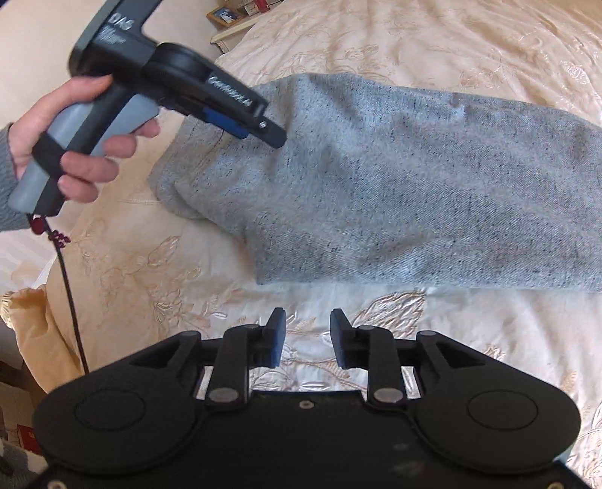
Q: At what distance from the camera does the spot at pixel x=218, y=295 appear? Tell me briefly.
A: I'd say 9.1 inches.
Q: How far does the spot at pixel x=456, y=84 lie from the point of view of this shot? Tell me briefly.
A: About 9.8 inches from the camera.
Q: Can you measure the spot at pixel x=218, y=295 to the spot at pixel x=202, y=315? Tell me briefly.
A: That's roughly 0.9 inches.
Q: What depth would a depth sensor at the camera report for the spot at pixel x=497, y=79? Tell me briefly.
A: It's 9.1 inches away.
